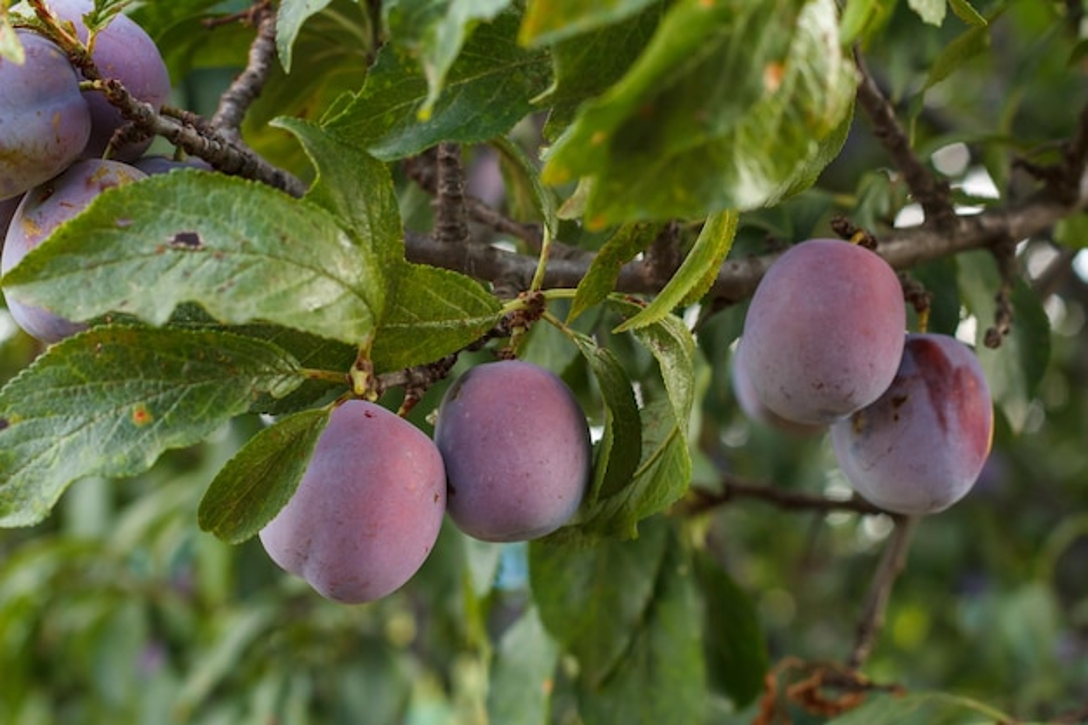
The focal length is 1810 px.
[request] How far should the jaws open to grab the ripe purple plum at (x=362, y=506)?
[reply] 4.7 centimetres
